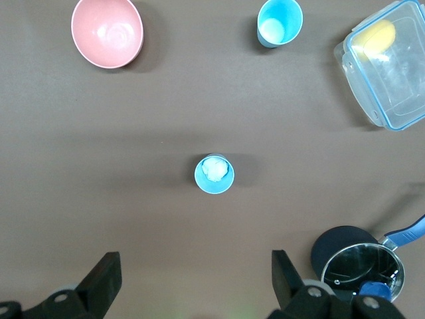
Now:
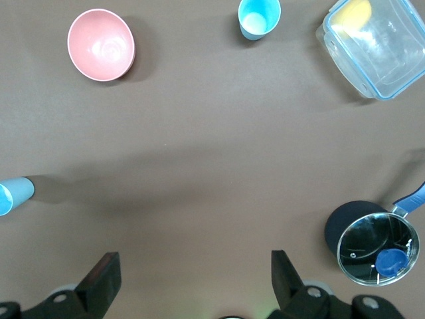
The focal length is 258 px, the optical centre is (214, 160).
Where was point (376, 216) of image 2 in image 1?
[366, 246]
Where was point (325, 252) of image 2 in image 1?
[308, 272]
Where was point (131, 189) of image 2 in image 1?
[120, 183]
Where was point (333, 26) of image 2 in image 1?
[353, 47]
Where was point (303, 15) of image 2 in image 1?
[324, 29]
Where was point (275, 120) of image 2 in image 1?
[279, 134]
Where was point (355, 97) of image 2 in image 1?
[363, 122]
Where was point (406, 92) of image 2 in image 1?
[415, 124]
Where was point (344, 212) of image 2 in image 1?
[334, 237]
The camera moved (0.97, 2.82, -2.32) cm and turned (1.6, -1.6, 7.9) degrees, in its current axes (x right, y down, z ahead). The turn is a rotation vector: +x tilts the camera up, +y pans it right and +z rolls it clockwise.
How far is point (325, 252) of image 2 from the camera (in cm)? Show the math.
Same point in image 1: (308, 272)
Lens distortion: small
Without the rotation = (308, 272) rotated by (-1.6, 1.6, -7.9) degrees = (333, 267)
Shift in y = 267 − 252 = 15 px
Pixels from centre = 267 − 160 = 107 px
Depth = (focal length × move down − pixels from centre × move ahead) ÷ shift = (258 × 2.82 − 107 × (-2.32)) ÷ 15 = (727.56 − (-248.24)) ÷ 15 = 975.8 ÷ 15 = 65.1 cm
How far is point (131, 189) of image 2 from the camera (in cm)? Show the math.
Same point in image 1: (120, 183)
Lens distortion: small
Without the rotation = (120, 183) rotated by (-1.6, 1.6, -7.9) degrees = (132, 202)
Shift in y = 202 − 189 = 13 px
Pixels from centre = 202 − 160 = 42 px
Depth = (focal length × move down − pixels from centre × move ahead) ÷ shift = (258 × 2.82 − 42 × (-2.32)) ÷ 13 = (727.56 − (-97.44)) ÷ 13 = 825 ÷ 13 = 63.5 cm
